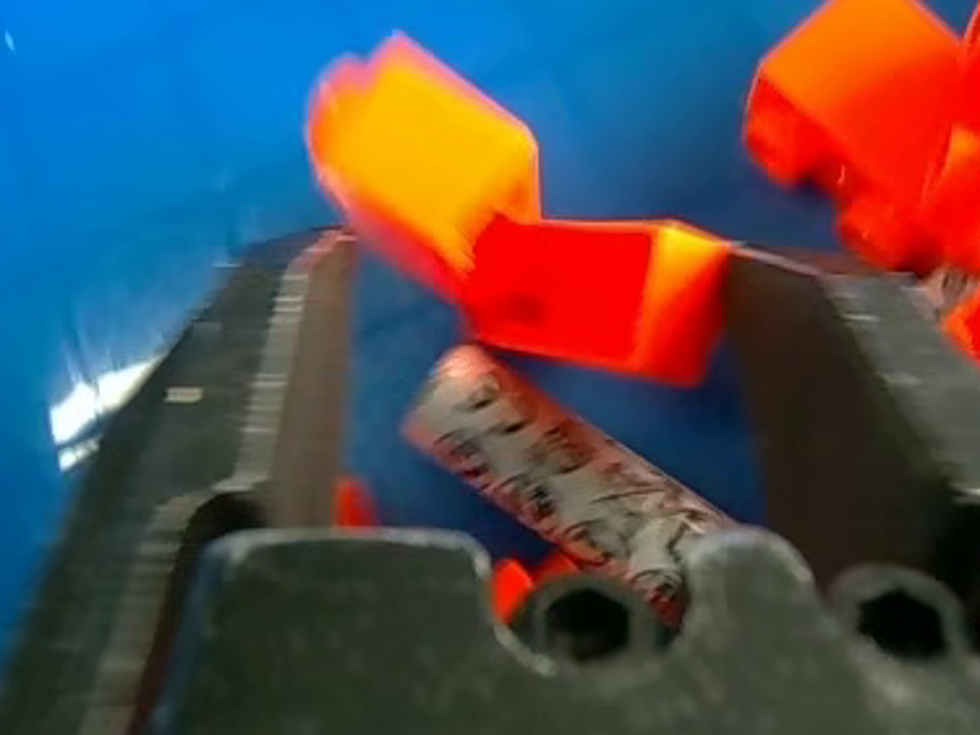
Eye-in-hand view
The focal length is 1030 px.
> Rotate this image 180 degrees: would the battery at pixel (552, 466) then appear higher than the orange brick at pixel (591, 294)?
Yes.
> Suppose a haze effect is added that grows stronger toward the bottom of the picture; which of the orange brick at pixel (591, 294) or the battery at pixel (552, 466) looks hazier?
The battery.
